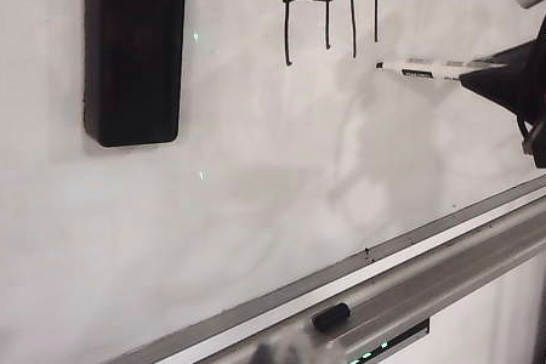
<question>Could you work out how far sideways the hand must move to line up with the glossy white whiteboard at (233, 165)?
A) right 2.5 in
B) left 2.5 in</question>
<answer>B) left 2.5 in</answer>
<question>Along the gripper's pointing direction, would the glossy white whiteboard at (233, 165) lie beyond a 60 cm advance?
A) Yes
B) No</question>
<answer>B) No</answer>
